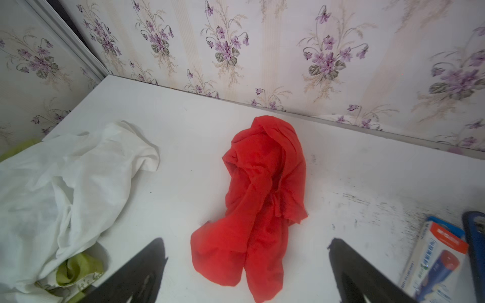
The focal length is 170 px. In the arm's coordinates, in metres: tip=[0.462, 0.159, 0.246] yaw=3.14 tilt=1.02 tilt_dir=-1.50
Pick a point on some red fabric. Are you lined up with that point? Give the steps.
Red fabric: pixel (262, 199)
Where the gripper would land, going straight down: (258, 256)
Offset right in the picture ≈ 0.011 m
Offset up in the picture ≈ 0.061 m
Picture right, in the arm's axes = (cos(yaw), sin(yaw)) = (cos(3.14), sin(3.14)) = (-1.000, 0.002)
Picture up, in the arm's axes = (-sin(yaw), cos(yaw)) = (-0.002, -1.000)
Move = offset right × picture right + offset up × picture up = 0.011 × (-1.000, 0.002) + 0.061 × (-0.002, -1.000) = (-0.011, -0.061) m
Target = tip + move = (0.462, 0.159) + (-0.011, -0.061) = (0.451, 0.098) m
Length of the move = √((-0.011)² + (-0.061)²) = 0.062 m
Lined up (within 0.02 m)? 0.062 ≥ 0.02, so no
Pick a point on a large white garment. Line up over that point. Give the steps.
Large white garment: pixel (66, 178)
Where the gripper would land, going straight down: (258, 256)
Offset right in the picture ≈ -0.390 m
Offset up in the picture ≈ 0.134 m
Picture right, in the arm's axes = (cos(yaw), sin(yaw)) = (cos(3.14), sin(3.14)) = (-1.000, 0.002)
Picture up, in the arm's axes = (-sin(yaw), cos(yaw)) = (-0.002, -1.000)
Move = offset right × picture right + offset up × picture up = -0.390 × (-1.000, 0.002) + 0.134 × (-0.002, -1.000) = (0.390, -0.135) m
Target = tip + move = (0.462, 0.159) + (0.390, -0.135) = (0.852, 0.024) m
Length of the move = √(0.390² + (-0.135)²) = 0.413 m
Lined up before moving (within 0.02 m)? 0.413 ≥ 0.02, so no
